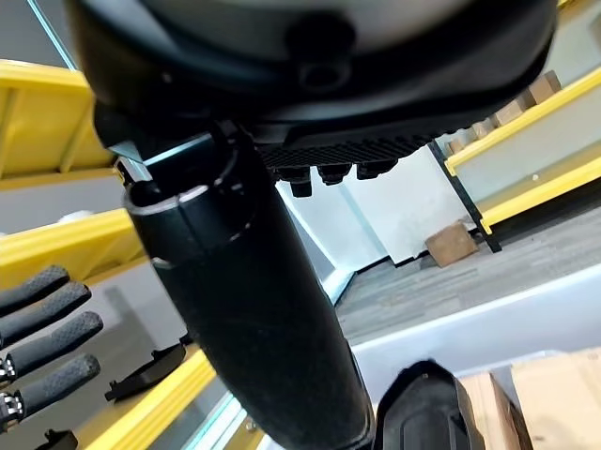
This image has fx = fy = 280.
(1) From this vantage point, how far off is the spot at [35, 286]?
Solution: ~0.187 m
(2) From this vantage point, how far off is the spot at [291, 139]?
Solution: ~0.067 m
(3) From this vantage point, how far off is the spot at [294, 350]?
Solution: ~0.072 m
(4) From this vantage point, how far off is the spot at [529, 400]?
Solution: ~0.310 m
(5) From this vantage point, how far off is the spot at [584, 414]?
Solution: ~0.263 m
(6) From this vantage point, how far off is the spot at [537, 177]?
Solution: ~1.487 m
